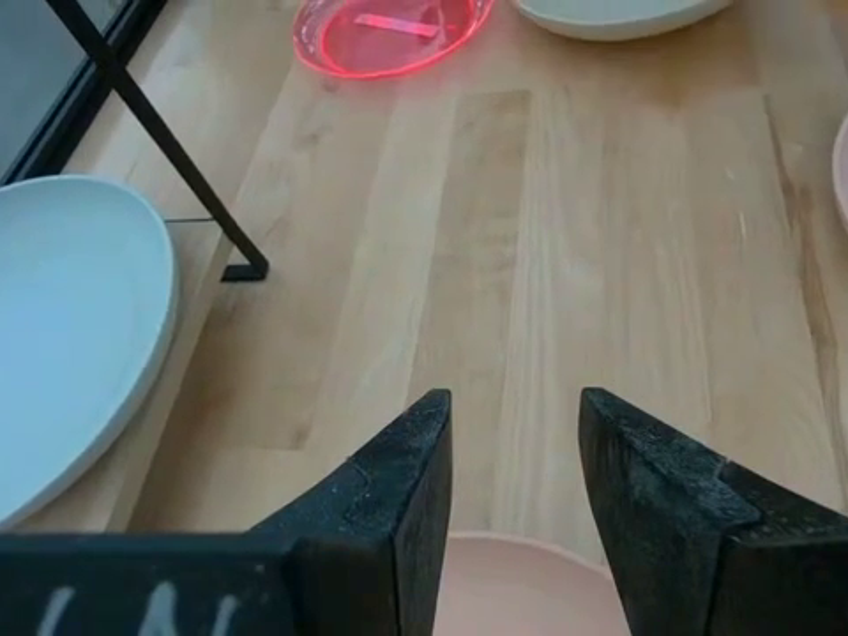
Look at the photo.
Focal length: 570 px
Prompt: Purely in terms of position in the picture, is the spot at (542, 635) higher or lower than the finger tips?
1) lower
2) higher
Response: 1

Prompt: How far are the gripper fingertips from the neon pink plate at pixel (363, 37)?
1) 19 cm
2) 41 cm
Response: 2

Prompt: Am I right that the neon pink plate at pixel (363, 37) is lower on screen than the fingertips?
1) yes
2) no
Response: 2

